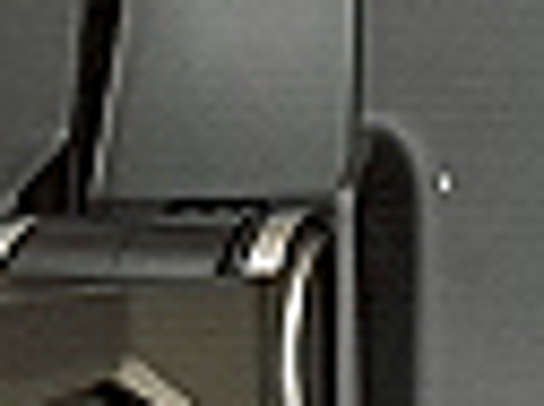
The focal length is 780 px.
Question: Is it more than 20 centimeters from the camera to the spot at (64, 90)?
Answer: yes

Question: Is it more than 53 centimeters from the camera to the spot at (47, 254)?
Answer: no

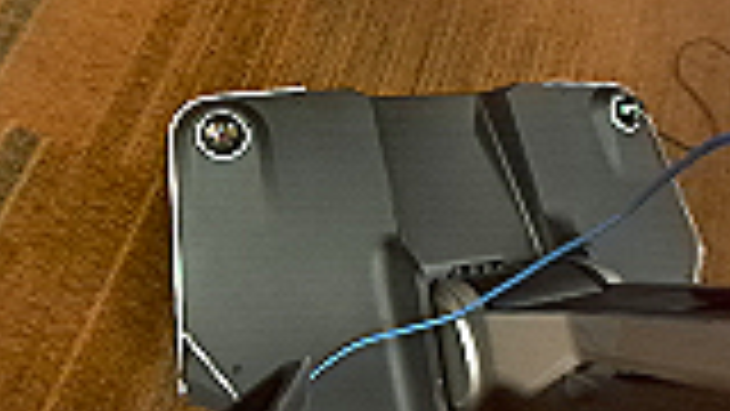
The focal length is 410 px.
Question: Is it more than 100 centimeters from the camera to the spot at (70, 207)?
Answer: no

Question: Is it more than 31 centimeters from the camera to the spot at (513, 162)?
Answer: yes

